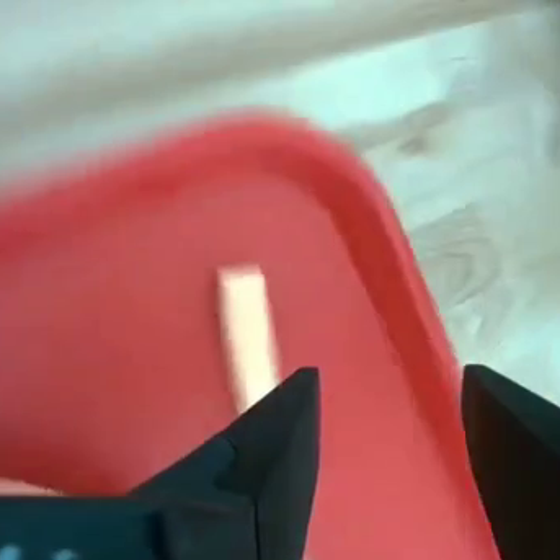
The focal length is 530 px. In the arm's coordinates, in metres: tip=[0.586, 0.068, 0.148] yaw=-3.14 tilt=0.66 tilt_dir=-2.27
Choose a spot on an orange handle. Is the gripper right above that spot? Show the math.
Orange handle: at (245, 333)
Going straight down, the gripper lands at: (224, 372)
Error right in the image ≈ 0.009 m
Error up in the image ≈ 0.017 m
Image right, in the arm's axes = (cos(yaw), sin(yaw)) = (cos(-3.14), sin(-3.14)) = (-1.000, -0.002)
Image up, in the arm's axes = (-sin(yaw), cos(yaw)) = (0.002, -1.000)
Move = error right * image right + error up * image up = 0.009 * (-1.000, -0.002) + 0.017 * (0.002, -1.000) = (-0.009, -0.017) m
Goal = tip + move = (0.586, 0.068) + (-0.009, -0.017) = (0.577, 0.051) m
Distance to move = sqrt((-0.009)^2 + (-0.017)^2) = 0.019 m
Lined up (within 0.02 m)? 0.019 < 0.02, so yes
